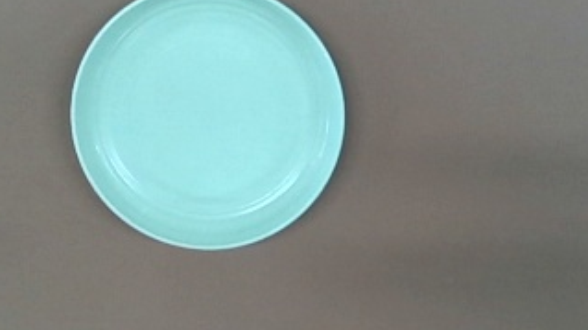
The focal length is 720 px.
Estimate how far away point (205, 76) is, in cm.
53.0
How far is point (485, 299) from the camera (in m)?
0.576
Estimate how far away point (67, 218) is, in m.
0.566
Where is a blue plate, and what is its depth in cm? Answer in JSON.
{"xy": [207, 109], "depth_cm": 53.6}
